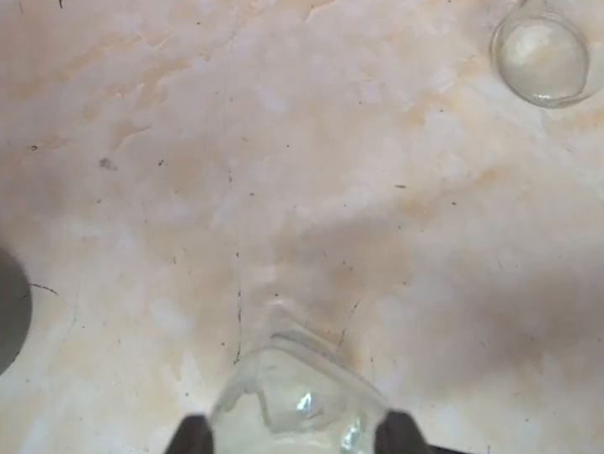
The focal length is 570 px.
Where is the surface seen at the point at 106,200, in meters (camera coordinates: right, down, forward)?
(-0.116, -0.017, 0.337)

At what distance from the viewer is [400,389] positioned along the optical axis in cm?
33.5

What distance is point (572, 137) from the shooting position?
378 mm

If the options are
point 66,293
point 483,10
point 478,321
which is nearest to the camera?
point 66,293

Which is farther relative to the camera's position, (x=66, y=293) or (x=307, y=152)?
(x=307, y=152)

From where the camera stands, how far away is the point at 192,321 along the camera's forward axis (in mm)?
330

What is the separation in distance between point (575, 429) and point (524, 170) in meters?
0.142

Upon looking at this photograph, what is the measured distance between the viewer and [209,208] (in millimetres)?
343

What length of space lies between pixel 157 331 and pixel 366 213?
13.7 centimetres

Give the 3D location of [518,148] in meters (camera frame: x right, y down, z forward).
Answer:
(0.142, -0.050, 0.373)

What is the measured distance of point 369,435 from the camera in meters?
0.116

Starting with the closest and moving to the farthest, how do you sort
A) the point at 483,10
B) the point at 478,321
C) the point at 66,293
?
the point at 66,293 → the point at 478,321 → the point at 483,10

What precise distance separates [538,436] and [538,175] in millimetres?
143

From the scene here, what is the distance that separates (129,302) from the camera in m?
0.328

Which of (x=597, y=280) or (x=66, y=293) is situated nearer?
(x=66, y=293)

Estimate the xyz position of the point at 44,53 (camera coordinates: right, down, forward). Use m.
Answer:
(-0.166, -0.105, 0.351)

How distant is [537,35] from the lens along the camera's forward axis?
337 mm

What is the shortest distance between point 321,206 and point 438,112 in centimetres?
10.0

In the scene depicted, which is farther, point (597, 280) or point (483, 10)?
point (483, 10)

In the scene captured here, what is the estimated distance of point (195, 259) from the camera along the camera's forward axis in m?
0.336

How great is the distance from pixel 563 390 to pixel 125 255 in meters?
0.259

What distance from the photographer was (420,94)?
1.224 ft

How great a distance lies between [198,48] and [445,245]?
19.6 centimetres
